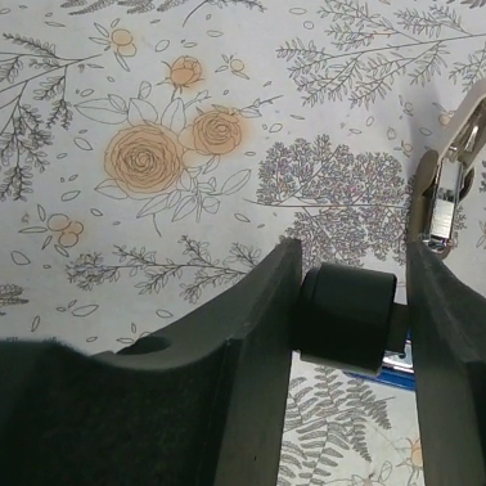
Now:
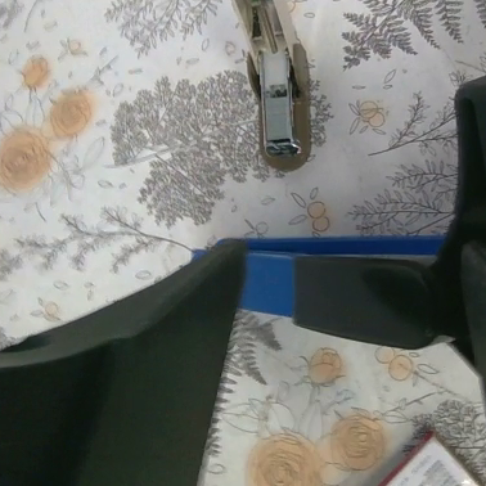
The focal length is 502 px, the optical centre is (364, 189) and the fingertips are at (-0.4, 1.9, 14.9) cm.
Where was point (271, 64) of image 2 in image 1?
[446, 170]
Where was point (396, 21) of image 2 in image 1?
out of view
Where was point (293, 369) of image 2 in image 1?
[398, 450]
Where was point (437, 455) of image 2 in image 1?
out of view
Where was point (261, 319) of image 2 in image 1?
[378, 395]
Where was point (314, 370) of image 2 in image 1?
[416, 454]
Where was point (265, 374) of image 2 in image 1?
[371, 451]
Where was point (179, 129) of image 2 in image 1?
[331, 190]
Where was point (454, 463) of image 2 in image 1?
out of view
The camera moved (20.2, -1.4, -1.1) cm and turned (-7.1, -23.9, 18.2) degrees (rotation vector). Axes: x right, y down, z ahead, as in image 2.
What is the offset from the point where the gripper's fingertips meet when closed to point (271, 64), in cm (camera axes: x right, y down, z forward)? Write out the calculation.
Match in image 1: (446, 170)
Lens distortion: small
Corrected for the turn = (446, 170) rotated by (7.1, 23.9, -18.2) degrees = (668, 31)
Disparity in x = 668 − 271 = 397 px
Pixels from centre = 668 − 364 = 304 px
Depth = (focal length × move right − pixels from centre × move ahead) ÷ disparity = (502 × 20.2 − 304 × (-1.1)) ÷ 397 = (10140.4 − (-334.4)) ÷ 397 = 10474.8 ÷ 397 = 26.4 cm
Right of the camera = (x − centre x) × depth ÷ focal length = (271 − 364) × 26.4 ÷ 502 = -4.9 cm
Down from the camera = (y − centre y) × depth ÷ focal length = (64 − 189) × 26.4 ÷ 502 = -6.6 cm
Offset = (right, down, depth) − fingertips = (-4.9, -6.6, 26.4) − (-0.4, 1.9, 14.9) = (-4.5, -8.5, 11.5) cm
Would the fingertips close on that exact spot? no
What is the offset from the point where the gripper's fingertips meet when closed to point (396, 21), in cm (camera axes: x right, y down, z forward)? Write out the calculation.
Match in image 1: out of view, so can't triangulate
Depth ≈ 27.7 cm
Right of the camera = (x − centre x) × depth ÷ focal length = (396 − 364) × 27.7 ÷ 502 = 1.8 cm
Down from the camera = (y − centre y) × depth ÷ focal length = (21 − 189) × 27.7 ÷ 502 = -9.3 cm
Offset = (right, down, depth) − fingertips = (1.8, -9.3, 27.7) − (-0.4, 1.9, 14.9) = (2.2, -11.2, 12.8) cm
Would the fingertips close on that exact spot? no
